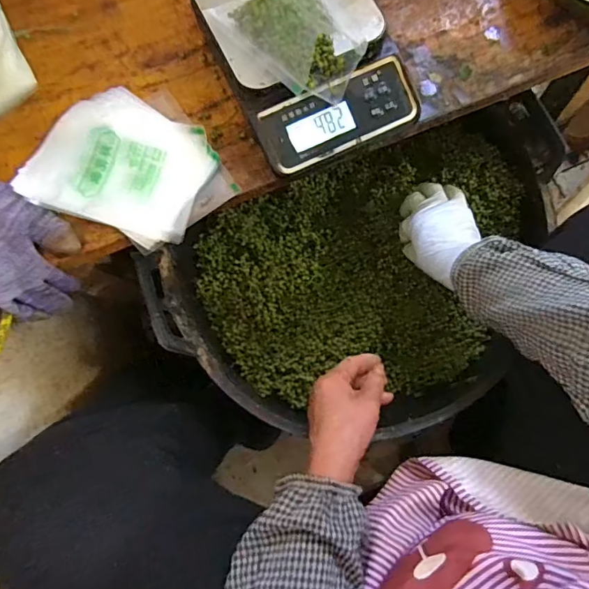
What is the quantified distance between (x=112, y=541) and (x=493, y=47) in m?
0.557

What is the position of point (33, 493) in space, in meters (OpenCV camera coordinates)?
(-0.187, 0.143, 0.379)

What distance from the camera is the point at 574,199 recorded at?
565 mm

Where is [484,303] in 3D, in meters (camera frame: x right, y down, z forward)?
(0.174, 0.007, 0.422)

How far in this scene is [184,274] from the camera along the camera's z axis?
0.627 m

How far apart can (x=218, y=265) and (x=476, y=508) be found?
1.312ft

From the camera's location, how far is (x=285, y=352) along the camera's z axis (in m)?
0.587

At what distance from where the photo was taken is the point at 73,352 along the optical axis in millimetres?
611

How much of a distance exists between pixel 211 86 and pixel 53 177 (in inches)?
6.72

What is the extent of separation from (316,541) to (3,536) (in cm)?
21.8

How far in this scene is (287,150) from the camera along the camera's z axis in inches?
17.08

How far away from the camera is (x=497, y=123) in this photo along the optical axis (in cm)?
56.5

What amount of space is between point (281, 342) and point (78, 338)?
25.0cm

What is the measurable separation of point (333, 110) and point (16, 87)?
0.305m

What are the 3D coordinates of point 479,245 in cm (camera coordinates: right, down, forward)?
(18.3, -4.8, 45.4)

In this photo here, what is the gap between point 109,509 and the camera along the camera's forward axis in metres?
0.404

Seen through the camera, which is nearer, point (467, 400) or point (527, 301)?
point (527, 301)

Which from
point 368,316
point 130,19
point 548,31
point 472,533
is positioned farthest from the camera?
point 368,316

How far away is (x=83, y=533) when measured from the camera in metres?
0.389

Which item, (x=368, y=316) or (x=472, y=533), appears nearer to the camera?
(x=472, y=533)

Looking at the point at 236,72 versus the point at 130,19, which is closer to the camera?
the point at 236,72

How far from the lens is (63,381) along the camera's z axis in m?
0.578

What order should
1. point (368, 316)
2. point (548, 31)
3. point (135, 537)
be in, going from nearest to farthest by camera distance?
point (135, 537), point (548, 31), point (368, 316)
